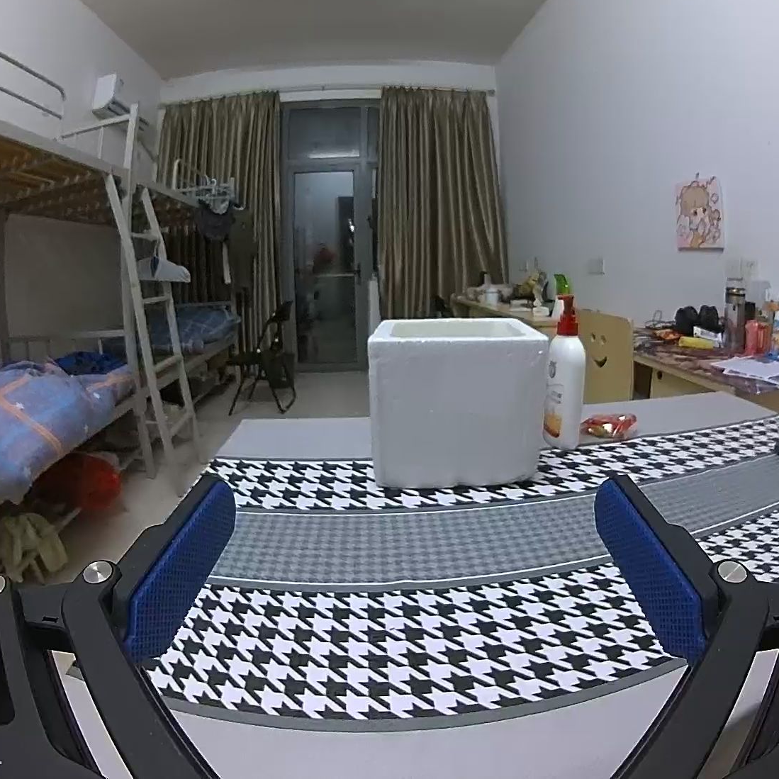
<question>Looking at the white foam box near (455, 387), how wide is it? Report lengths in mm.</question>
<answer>170 millimetres</answer>
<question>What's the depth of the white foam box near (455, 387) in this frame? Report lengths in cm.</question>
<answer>41.5 centimetres</answer>
